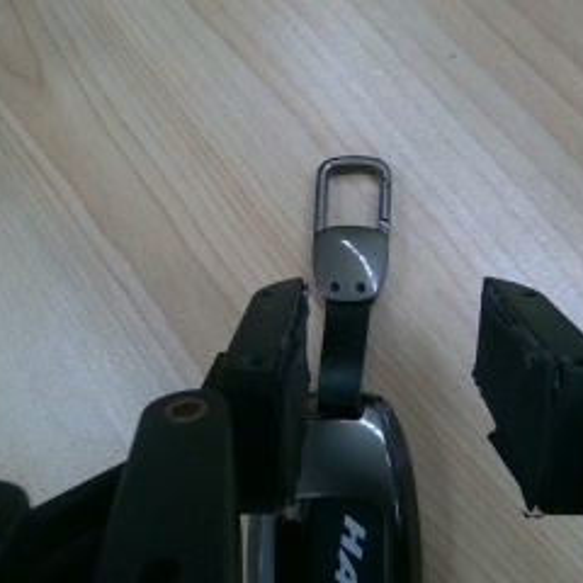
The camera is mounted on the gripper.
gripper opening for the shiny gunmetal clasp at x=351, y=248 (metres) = 0.019
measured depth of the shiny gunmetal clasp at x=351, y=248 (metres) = 0.141
